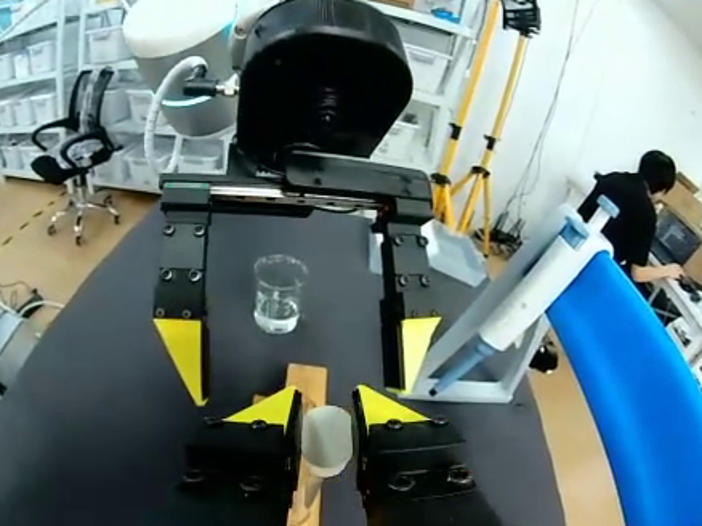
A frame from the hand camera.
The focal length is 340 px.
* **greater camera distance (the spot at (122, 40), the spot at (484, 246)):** The spot at (484, 246)
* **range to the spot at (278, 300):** 0.39 m
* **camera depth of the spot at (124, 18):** 1.58 m
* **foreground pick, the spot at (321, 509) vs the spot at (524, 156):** The spot at (321, 509)
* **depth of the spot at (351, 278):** 0.55 m
